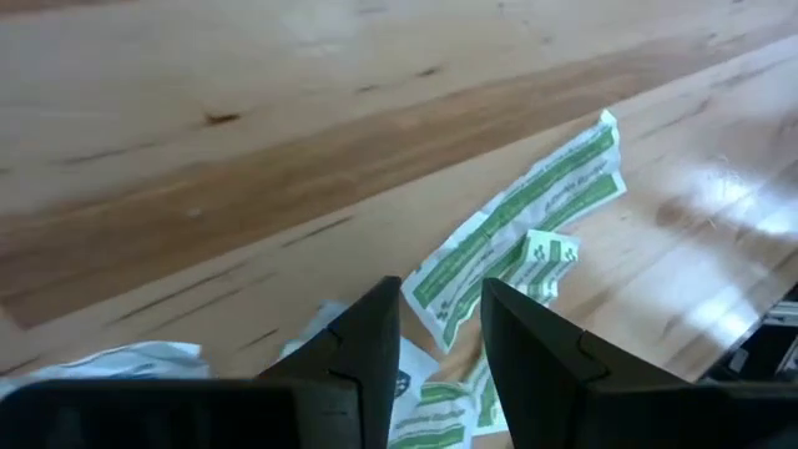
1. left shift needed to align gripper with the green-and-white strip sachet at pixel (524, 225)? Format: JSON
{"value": false}
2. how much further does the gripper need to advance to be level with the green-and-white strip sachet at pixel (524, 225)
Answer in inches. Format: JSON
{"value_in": 0.7}
